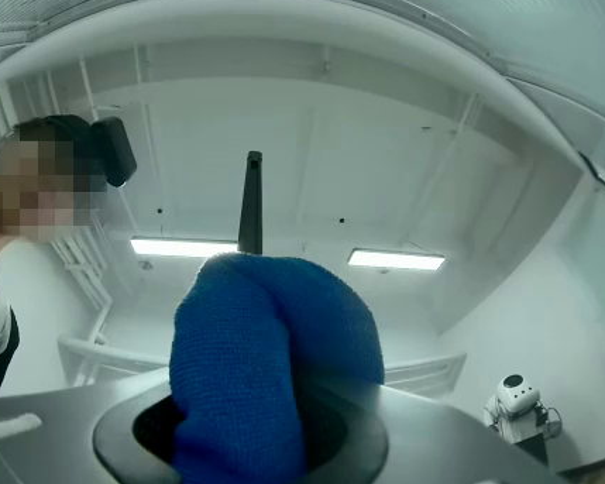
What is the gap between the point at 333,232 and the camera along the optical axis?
2308 millimetres

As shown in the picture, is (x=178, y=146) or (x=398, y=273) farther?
(x=398, y=273)

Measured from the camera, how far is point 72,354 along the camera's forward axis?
130.0 centimetres

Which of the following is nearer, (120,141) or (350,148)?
(120,141)

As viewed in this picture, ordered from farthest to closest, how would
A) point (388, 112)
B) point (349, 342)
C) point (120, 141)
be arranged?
1. point (388, 112)
2. point (120, 141)
3. point (349, 342)

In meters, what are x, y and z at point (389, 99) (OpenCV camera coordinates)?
(0.715, -1.087, 1.500)

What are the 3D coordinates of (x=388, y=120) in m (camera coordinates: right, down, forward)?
(0.722, -0.966, 1.615)

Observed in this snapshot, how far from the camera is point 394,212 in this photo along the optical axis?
88.20 inches

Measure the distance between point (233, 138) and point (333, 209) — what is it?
1135mm

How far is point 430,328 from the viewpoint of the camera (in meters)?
2.82

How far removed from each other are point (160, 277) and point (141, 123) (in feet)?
6.09

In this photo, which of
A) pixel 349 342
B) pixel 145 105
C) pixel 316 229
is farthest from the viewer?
pixel 316 229

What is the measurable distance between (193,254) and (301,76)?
5.250ft

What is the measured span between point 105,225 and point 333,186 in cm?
242.2

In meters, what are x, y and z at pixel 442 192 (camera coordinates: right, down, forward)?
(1.462, -0.515, 2.109)

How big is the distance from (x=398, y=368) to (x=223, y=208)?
2518 mm

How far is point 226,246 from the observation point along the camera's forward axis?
1.61 meters

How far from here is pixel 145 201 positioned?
67.52 inches

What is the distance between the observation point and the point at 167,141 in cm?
142.6

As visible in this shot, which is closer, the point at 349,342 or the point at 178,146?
the point at 349,342

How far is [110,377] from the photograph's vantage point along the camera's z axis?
4.970ft

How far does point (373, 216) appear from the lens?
2248 mm

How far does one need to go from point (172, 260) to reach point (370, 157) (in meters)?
2.32
